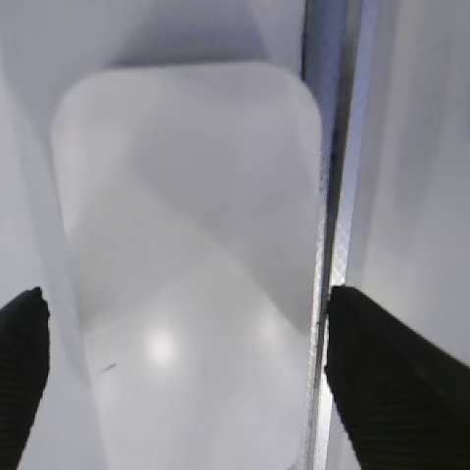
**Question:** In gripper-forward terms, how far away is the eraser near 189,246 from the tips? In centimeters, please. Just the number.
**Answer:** 1.4

